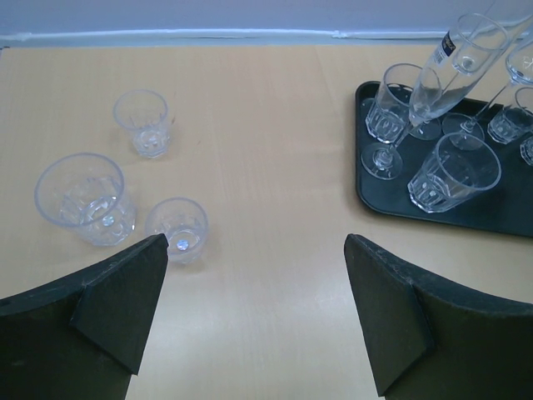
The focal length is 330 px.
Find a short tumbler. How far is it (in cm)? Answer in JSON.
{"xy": [82, 197], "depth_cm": 39.3}
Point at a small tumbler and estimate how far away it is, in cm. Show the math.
Location: (141, 110)
Edges: (127, 91), (166, 148)
Apparent size = √((166 − 127)² + (148 − 91)²) = 69 px
True size ≈ 9.2 cm
Depth = focal length × true size / apparent size = 330 × 9.2 / 69 = 44.0 cm
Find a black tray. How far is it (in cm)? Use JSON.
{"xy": [502, 210], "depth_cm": 47.7}
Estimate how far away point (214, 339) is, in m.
0.36
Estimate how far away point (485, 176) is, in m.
0.41
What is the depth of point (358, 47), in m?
0.59
